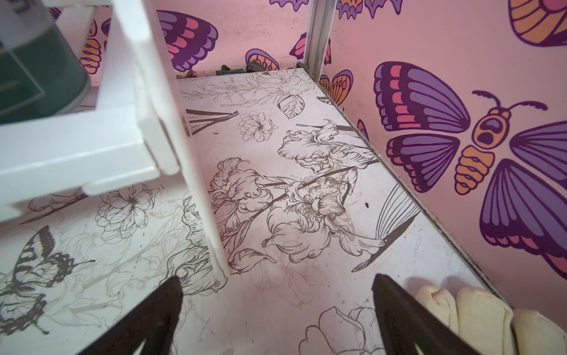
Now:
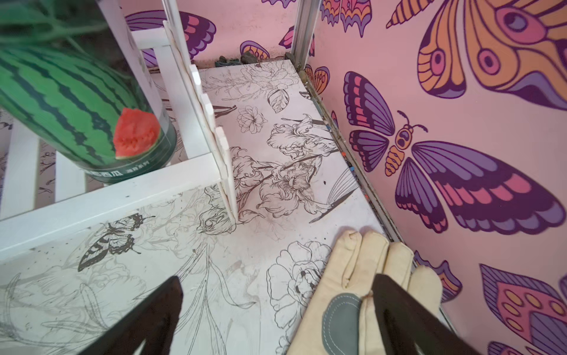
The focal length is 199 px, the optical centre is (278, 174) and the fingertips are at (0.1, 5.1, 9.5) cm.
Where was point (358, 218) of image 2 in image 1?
[434, 263]
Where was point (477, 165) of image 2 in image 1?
out of view
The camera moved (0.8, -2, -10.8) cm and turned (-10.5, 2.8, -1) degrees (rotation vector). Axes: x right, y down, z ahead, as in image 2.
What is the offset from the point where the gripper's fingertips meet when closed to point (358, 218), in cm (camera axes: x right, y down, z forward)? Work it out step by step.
Same point in image 1: (434, 263)
Lens distortion: small
Corrected for the turn = (434, 263) rotated by (10.5, -2.8, 1) degrees = (409, 222)
Parallax in x = 409 - 358 = 51 px
Pixels from centre = 409 - 278 = 131 px
Depth = (focal length · move right - pixels from centre · move ahead) / parallax = (199 · 0.8 - 131 · (-10.8)) / 51 = (159.2 - (-1414.8)) / 51 = 1574 / 51 = 30.9 cm
Right of the camera ≈ 12.4 cm
Down from the camera ≈ 6.3 cm
Offset = (right, down, depth) - fingertips = (12.4, 6.3, 30.9) - (0.1, 5.1, 9.5) = (12.3, 1.2, 21.4) cm
Between the fingers? no
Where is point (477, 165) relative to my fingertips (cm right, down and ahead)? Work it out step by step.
Same point in image 1: out of view, so can't triangulate
Estimated depth ≈ 22.3 cm
Right of the camera = (x - centre x) · depth / focal length = (477 - 278) · 22.3 / 199 = 22.3 cm
Down from the camera = (y - centre y) · depth / focal length = (165 - 174) · 22.3 / 199 = -1.0 cm
Offset = (right, down, depth) - fingertips = (22.3, -1.0, 22.3) - (0.1, 5.1, 9.5) = (22.2, -6.1, 12.8) cm
Between the fingers? no
